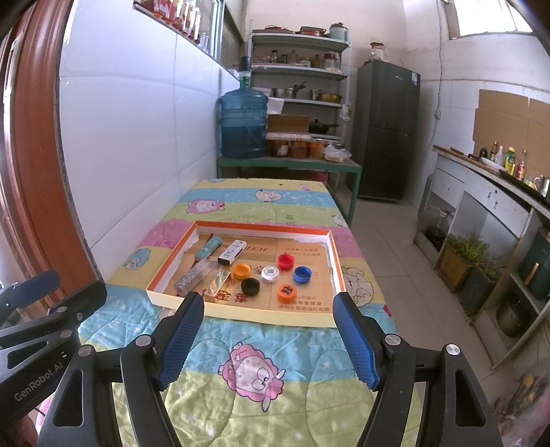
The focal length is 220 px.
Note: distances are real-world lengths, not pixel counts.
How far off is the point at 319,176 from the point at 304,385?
172.3cm

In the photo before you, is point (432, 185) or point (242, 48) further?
point (242, 48)

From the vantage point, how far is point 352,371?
22.1 cm

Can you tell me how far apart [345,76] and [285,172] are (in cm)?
122.7

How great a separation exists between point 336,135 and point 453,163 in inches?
52.05

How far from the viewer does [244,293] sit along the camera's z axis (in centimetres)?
33.4

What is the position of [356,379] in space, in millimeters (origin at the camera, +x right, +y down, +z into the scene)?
(101, 189, 209)

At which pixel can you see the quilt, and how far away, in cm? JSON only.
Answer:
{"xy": [275, 403], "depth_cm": 18.5}

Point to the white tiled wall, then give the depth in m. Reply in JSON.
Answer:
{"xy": [130, 134], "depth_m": 0.378}

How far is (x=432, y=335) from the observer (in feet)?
2.506

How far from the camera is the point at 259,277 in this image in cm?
36.6

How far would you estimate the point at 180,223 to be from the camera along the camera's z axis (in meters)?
0.527

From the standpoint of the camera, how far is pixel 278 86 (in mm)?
2077

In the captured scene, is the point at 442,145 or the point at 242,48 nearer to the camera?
the point at 442,145

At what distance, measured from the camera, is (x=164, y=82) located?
0.474 metres

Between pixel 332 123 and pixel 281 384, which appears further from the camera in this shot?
pixel 332 123

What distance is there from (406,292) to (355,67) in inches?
85.86

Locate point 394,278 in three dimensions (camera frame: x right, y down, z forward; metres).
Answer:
(0.705, 0.313, 1.145)

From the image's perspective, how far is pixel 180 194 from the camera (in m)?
0.688
